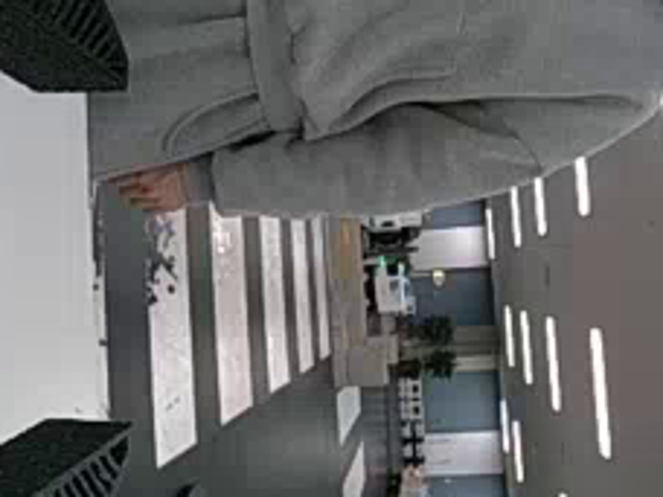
Of the two, pixel 588,196 and pixel 205,21, the farther is pixel 588,196.
Pixel 347,379 lies at roughly 6.6 m from the camera.
From the viewpoint of this photo, pixel 254,292 is 3.9 m away.
